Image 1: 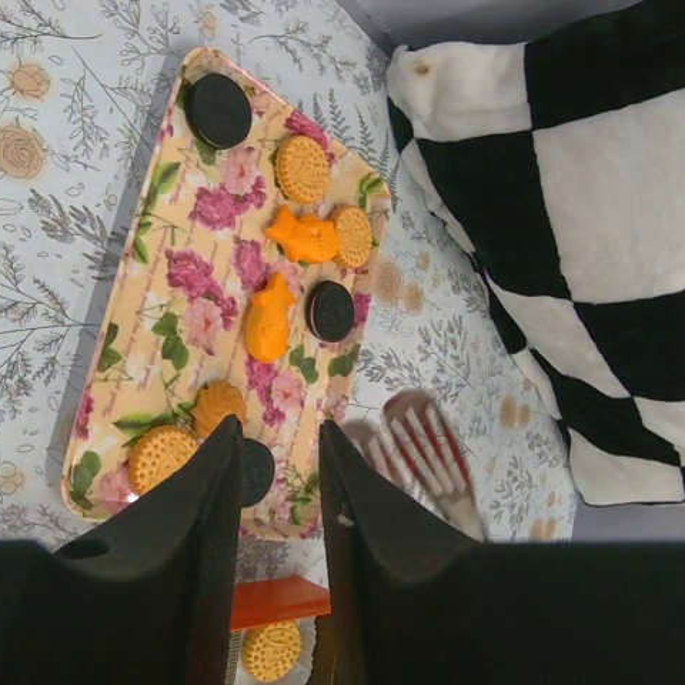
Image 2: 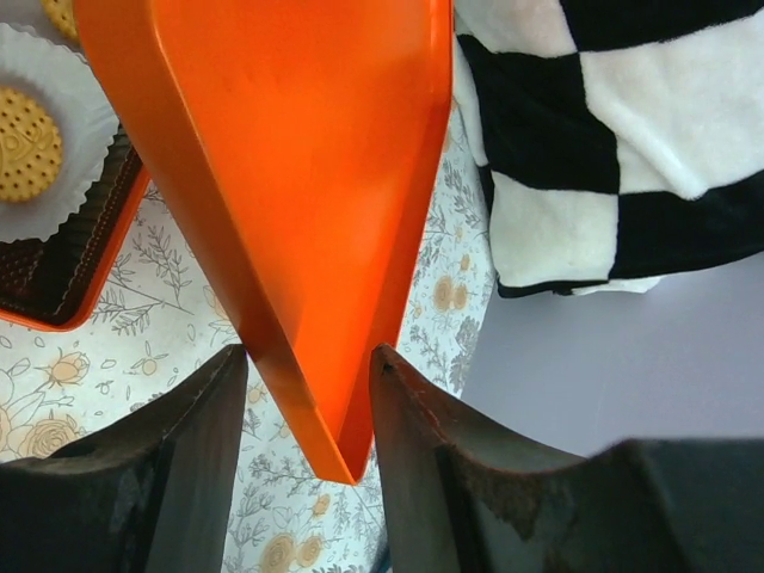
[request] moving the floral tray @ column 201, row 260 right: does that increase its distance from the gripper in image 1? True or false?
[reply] false
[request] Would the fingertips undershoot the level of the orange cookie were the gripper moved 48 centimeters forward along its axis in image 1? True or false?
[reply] false
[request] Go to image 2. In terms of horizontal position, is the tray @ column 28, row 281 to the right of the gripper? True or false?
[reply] false
